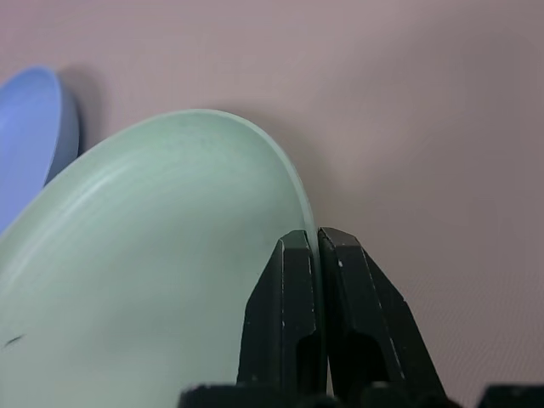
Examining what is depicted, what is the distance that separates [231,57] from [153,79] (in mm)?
60

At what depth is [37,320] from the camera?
0.573 ft

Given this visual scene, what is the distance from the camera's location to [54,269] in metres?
0.18

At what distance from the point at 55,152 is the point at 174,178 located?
3.83 inches

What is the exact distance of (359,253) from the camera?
0.08 m

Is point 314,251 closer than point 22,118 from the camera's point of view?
Yes

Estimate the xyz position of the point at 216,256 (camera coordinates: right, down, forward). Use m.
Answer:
(-0.021, 0.021, 0.135)

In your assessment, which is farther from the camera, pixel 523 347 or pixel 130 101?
pixel 130 101

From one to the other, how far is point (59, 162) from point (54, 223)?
0.04 m

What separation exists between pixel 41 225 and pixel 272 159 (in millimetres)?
149

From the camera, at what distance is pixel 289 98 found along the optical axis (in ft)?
0.51

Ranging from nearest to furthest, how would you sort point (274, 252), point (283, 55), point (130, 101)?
point (274, 252)
point (283, 55)
point (130, 101)

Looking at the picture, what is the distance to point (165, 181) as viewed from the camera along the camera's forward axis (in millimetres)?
167

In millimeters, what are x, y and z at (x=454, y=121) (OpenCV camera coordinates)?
(66, -30, 118)

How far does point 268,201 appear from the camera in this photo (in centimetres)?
12.4

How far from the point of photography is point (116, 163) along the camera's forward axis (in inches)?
6.99

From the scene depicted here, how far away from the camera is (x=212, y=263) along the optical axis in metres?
0.14

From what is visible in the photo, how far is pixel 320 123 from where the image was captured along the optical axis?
0.14 m

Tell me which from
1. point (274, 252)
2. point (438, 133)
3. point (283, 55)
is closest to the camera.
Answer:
point (274, 252)

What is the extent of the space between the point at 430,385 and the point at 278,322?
28 mm

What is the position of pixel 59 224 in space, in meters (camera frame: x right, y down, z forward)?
(-0.118, 0.012, 0.188)

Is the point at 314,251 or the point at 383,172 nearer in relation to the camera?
the point at 314,251

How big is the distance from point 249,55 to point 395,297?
15.0 centimetres
